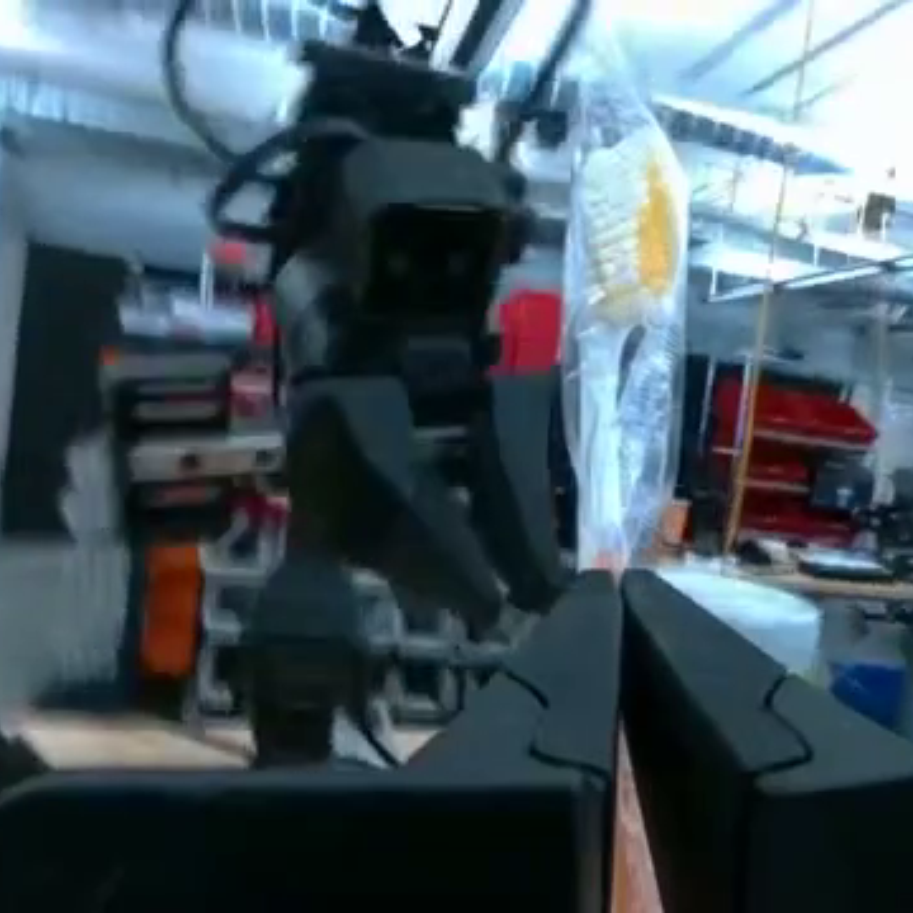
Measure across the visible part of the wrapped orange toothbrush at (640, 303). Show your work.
True size ~ 1.8 cm
Endpoints: (564, 303), (686, 303)
Size in pixels = 686 - 564 = 122 px
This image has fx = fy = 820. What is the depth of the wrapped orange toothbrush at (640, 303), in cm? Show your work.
Distance = focal length * true size / size in pixels = 820 * 1.8 / 122 = 12.1 cm
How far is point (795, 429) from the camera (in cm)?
390.4
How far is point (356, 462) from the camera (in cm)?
22.8
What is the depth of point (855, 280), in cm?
505.0
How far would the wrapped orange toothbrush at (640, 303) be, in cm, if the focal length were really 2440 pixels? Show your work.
Distance = focal length * true size / size in pixels = 2440 * 1.8 / 122 = 36.0 cm
